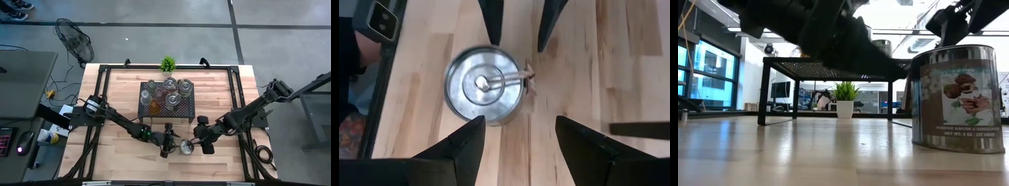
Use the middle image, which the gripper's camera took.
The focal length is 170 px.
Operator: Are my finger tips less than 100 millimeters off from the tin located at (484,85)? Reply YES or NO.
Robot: YES
